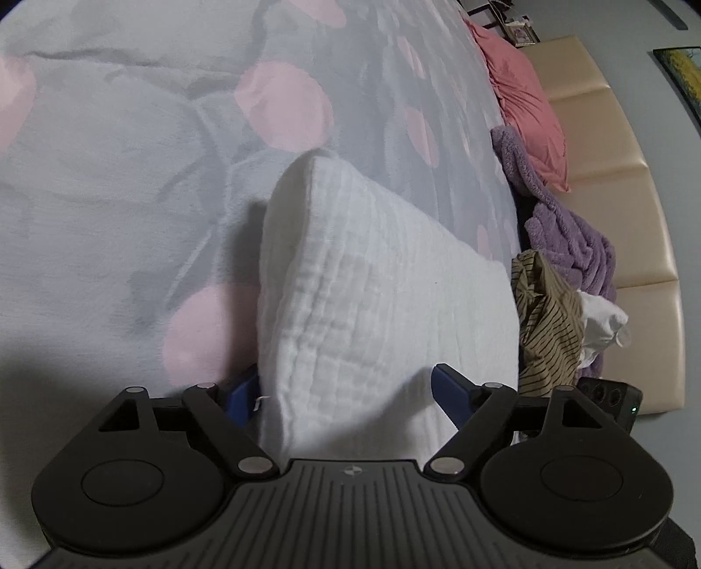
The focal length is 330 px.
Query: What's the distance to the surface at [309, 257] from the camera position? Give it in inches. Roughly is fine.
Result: 4 in
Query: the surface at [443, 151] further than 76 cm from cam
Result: No
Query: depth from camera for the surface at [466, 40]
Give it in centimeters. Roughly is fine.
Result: 73 cm
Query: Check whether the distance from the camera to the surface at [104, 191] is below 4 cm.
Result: No
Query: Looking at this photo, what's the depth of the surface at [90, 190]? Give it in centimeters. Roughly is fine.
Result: 9 cm
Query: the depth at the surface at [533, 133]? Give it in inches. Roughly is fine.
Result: 33 in
